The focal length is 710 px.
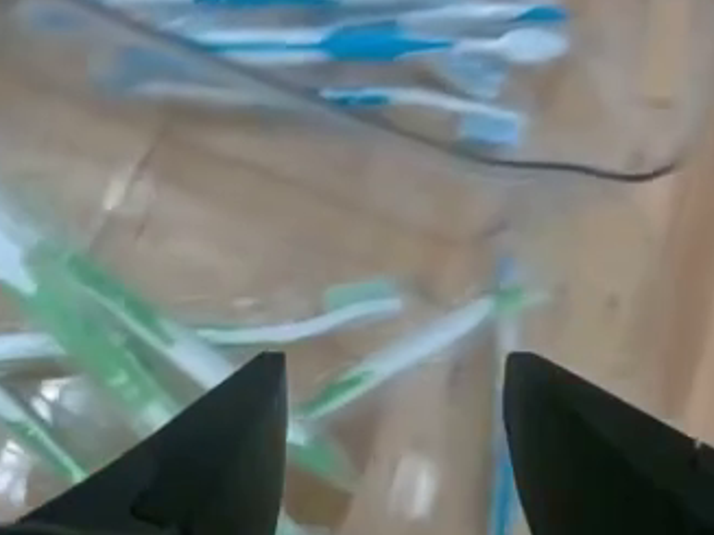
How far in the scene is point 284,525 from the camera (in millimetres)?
259

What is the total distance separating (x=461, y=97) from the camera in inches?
12.29

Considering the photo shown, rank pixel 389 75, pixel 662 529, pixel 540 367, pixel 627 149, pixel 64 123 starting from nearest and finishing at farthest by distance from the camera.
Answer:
pixel 662 529, pixel 540 367, pixel 64 123, pixel 389 75, pixel 627 149

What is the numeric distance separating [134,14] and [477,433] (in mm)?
216

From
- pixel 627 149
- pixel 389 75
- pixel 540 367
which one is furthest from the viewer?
pixel 627 149

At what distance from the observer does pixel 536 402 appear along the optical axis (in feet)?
0.300

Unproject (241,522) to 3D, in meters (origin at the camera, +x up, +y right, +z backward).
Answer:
(-0.026, -0.012, -0.072)

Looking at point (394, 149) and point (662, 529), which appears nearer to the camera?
point (662, 529)

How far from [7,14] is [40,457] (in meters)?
0.171

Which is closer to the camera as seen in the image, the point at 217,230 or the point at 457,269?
the point at 217,230

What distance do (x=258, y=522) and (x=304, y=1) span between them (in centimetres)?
24.6

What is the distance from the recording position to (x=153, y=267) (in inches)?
10.55

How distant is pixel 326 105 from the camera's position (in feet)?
0.983

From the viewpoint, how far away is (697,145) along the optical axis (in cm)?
36.0

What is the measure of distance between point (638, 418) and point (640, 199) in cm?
28.3

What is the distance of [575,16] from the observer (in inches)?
14.09

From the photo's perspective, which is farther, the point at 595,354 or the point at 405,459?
the point at 595,354

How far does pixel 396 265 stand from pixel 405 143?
0.183ft

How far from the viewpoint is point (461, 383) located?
0.294 meters

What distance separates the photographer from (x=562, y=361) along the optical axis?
30.9cm

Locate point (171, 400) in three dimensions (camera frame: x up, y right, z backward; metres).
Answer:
(-0.044, -0.062, -0.234)

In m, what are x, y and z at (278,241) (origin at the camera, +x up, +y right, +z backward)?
(0.011, -0.032, -0.285)

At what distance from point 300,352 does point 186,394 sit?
55 mm
